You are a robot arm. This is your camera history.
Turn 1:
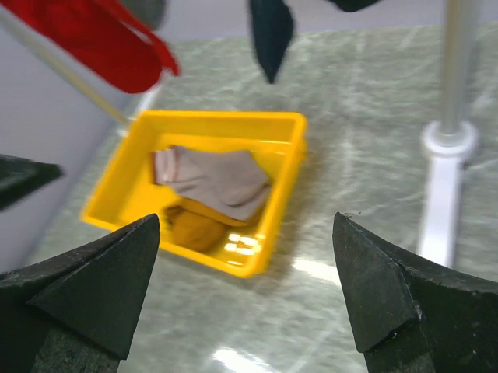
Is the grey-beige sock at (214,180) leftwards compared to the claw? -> Yes.
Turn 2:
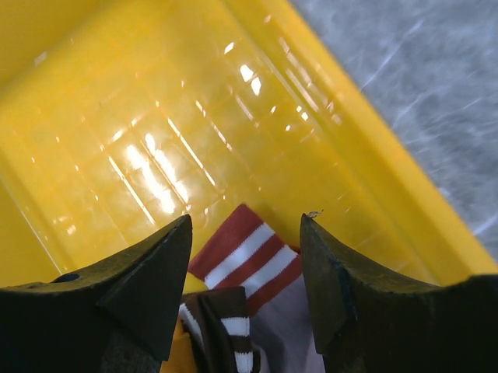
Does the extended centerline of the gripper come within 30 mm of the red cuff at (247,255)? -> No.
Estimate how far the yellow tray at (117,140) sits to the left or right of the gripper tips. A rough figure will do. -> 98 mm to the left.
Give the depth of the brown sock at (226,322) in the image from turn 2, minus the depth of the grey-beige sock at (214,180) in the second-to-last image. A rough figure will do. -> -325 mm.
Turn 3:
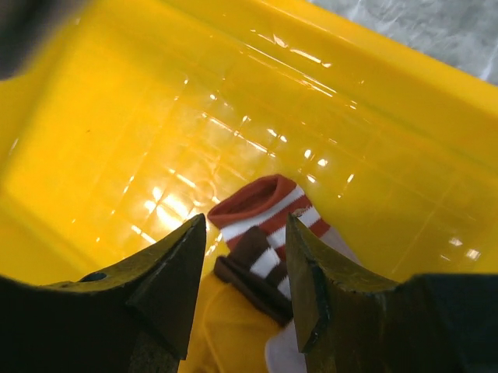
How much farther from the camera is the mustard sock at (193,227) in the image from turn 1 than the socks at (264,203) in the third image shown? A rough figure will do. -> 280 mm.
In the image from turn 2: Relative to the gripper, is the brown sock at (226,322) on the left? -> Yes.
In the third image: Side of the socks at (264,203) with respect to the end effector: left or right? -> Right.
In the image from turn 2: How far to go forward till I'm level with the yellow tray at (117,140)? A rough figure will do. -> About 88 mm.
